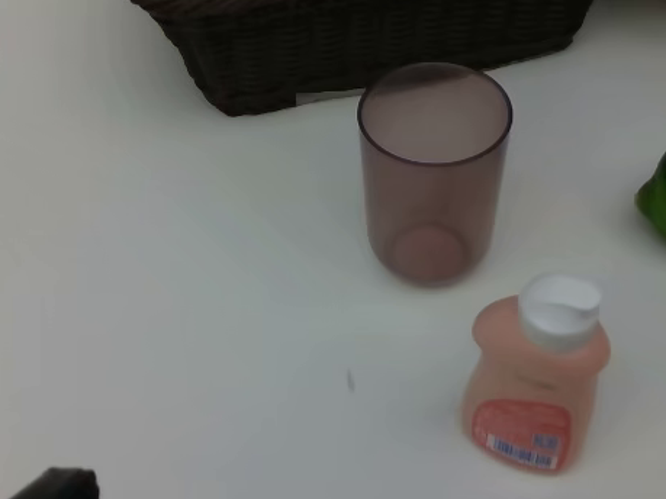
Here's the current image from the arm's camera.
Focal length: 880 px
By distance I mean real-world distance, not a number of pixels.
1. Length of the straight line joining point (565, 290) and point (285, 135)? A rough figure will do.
11 inches
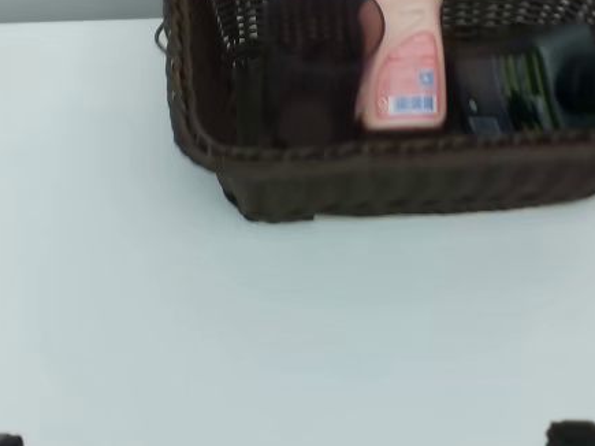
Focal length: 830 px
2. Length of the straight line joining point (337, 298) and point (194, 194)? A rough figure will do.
5 inches
